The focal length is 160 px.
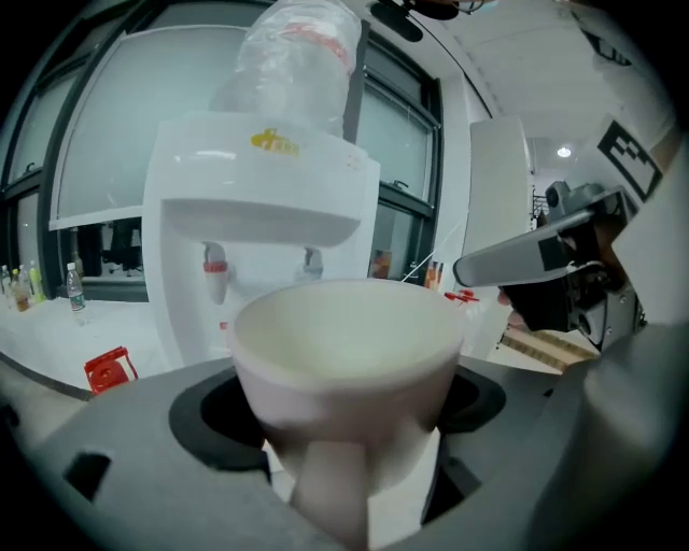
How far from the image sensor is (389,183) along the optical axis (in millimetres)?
918

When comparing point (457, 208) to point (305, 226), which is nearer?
point (305, 226)

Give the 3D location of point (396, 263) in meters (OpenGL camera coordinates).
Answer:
(0.463, 0.115, -1.422)

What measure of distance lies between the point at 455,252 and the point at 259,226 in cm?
123.8

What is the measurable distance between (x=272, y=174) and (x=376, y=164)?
147 mm

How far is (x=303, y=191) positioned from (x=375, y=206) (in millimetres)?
106

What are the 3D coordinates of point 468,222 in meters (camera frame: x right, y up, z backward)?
(0.865, 0.377, -0.948)

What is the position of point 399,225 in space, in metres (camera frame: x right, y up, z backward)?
(0.447, 0.413, -1.260)

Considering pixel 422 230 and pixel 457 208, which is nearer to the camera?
pixel 457 208

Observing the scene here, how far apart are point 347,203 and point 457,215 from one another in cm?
119.1

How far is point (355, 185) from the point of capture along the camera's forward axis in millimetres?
193

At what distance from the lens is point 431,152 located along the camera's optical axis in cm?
103.7

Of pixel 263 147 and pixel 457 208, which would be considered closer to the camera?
pixel 263 147

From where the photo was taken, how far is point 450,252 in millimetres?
1060

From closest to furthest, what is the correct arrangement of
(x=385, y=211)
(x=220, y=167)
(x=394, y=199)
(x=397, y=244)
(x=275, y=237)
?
(x=220, y=167) → (x=275, y=237) → (x=394, y=199) → (x=385, y=211) → (x=397, y=244)

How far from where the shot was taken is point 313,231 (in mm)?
200

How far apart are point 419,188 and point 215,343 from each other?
4.653ft

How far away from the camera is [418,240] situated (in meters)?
1.266

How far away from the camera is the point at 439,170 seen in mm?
1046

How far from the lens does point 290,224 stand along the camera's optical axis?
0.602ft

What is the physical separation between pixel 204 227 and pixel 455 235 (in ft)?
4.314

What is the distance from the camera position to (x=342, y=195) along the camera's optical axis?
7.38 inches

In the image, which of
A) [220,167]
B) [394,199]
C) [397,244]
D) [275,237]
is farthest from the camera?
[397,244]
